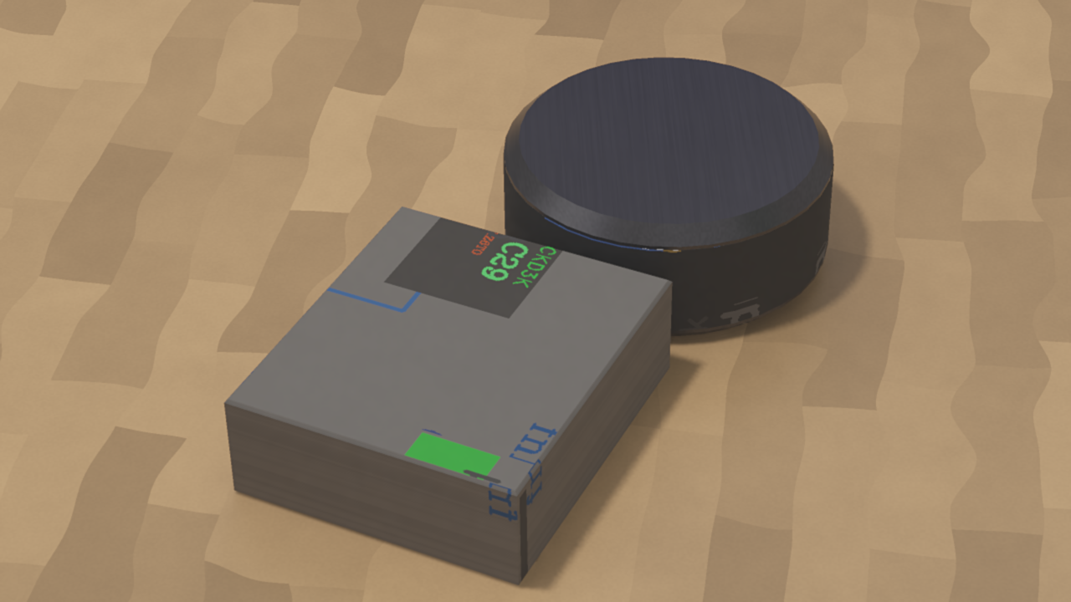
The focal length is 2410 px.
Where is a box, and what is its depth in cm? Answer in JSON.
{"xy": [452, 391], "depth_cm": 54.9}
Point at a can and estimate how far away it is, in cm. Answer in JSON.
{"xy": [677, 183], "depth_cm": 60.2}
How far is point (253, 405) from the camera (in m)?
0.546
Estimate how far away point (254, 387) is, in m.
0.551
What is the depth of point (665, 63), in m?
0.647
